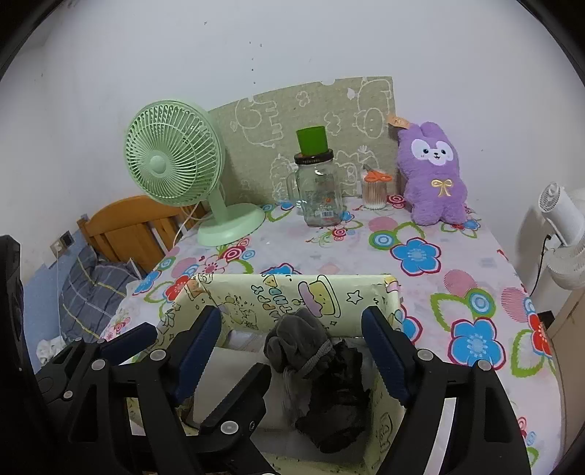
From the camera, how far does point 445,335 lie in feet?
0.646

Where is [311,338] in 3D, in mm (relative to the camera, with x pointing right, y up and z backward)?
(17, -72, -174)

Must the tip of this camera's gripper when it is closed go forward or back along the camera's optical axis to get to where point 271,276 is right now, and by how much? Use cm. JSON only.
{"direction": "forward", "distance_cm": 6.7}

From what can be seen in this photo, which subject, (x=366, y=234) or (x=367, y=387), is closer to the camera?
(x=367, y=387)

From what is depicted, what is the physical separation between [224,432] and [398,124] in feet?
1.726

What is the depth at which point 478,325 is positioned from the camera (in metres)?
0.188

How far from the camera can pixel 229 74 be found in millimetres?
403

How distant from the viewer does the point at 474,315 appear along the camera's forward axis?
201 mm

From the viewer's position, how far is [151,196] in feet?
1.315

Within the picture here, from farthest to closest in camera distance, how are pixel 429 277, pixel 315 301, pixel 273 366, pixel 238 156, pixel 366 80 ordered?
1. pixel 238 156
2. pixel 366 80
3. pixel 429 277
4. pixel 315 301
5. pixel 273 366

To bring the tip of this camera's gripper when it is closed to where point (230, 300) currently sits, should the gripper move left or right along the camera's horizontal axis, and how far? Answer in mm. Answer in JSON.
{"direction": "left", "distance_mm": 63}

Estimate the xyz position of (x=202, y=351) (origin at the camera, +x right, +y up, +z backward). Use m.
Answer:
(-0.039, -0.044, -0.086)

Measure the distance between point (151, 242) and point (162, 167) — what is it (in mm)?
583

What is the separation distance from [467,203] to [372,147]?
30.1 cm

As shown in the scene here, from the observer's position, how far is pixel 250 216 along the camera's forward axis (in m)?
0.509

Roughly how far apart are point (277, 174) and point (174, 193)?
26.8 centimetres

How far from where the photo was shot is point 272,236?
0.453 m

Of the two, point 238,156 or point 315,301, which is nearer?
point 315,301

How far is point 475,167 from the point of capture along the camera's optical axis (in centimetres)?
39.1

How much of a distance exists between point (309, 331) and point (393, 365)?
10.7 cm

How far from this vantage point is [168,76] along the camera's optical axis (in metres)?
0.411

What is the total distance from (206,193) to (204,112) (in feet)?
0.513

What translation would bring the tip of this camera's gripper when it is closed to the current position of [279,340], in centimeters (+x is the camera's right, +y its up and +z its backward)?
(-1.0, -3.5, -4.0)

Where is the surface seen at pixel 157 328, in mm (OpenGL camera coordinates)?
(-120, -70, -168)

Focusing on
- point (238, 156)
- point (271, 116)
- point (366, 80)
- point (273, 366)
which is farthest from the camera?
point (238, 156)

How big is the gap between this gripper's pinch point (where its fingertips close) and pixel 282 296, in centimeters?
7.3

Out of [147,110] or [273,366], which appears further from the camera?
[147,110]
